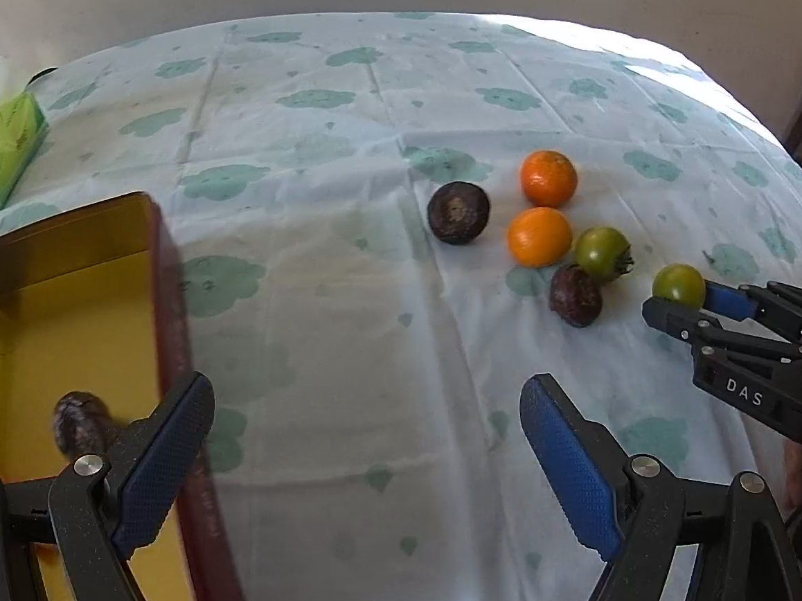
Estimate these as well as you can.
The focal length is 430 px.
If the arm adds an item to the left end of the row formed by the green tissue pack and the orange at (538, 237), which one does it go next to, the green tissue pack or the orange at (538, 237)?
The green tissue pack.
Treating the picture as a map oriented with south at the top, which is further south: the dark purple fruit at (84, 428) or the dark wrinkled fruit at (458, 210)?
The dark wrinkled fruit.
Suppose the green tissue pack gets packed so it sits right over the dark wrinkled fruit at (458, 210). In the photo, does the green tissue pack move right or left?
Right.
If the robot pushed the dark wrinkled fruit at (458, 210) sideways toward the dark purple fruit at (84, 428), would it push to the right or left, as seen by the camera?
Left.
To find the orange at (538, 237) in a copy of this photo flipped top-to-bottom, should you look on the left or right?
Right.
